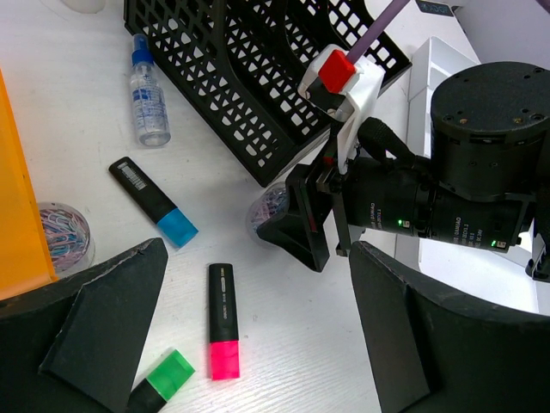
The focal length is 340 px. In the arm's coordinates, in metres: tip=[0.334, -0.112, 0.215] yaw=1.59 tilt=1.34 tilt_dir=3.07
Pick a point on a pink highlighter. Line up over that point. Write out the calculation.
Pink highlighter: at (222, 303)
Where the gripper would land: (182, 310)
Gap right in the image ≈ 0.034 m
Gap up in the image ≈ 0.006 m
Image right, in the arm's axes = (cos(yaw), sin(yaw)) = (cos(1.59), sin(1.59)) = (-0.019, 1.000)
Image up, in the arm's axes = (-sin(yaw), cos(yaw)) = (-1.000, -0.019)
Move = gap right × image right + gap up × image up = 0.034 × (-0.019, 1.000) + 0.006 × (-1.000, -0.019) = (-0.007, 0.034) m
Goal = tip + move = (0.334, -0.112) + (-0.007, 0.034) = (0.327, -0.078) m
Length of the move = √((-0.007)² + 0.034²) = 0.035 m
Lined up to begin with (within 0.02 m)? 0.035 ≥ 0.02, so no
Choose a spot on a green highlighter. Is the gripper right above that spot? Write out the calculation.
Green highlighter: at (165, 380)
Where the gripper would land: (182, 310)
Gap right in the image ≈ -0.009 m
Gap up in the image ≈ -0.059 m
Image right, in the arm's axes = (cos(yaw), sin(yaw)) = (cos(1.59), sin(1.59)) = (-0.019, 1.000)
Image up, in the arm's axes = (-sin(yaw), cos(yaw)) = (-1.000, -0.019)
Move = gap right × image right + gap up × image up = -0.009 × (-0.019, 1.000) + (-0.059) × (-1.000, -0.019) = (0.059, -0.008) m
Goal = tip + move = (0.334, -0.112) + (0.059, -0.008) = (0.393, -0.120) m
Length of the move = √(0.059² + (-0.008)²) = 0.060 m
Lined up (within 0.02 m)? 0.060 ≥ 0.02, so no
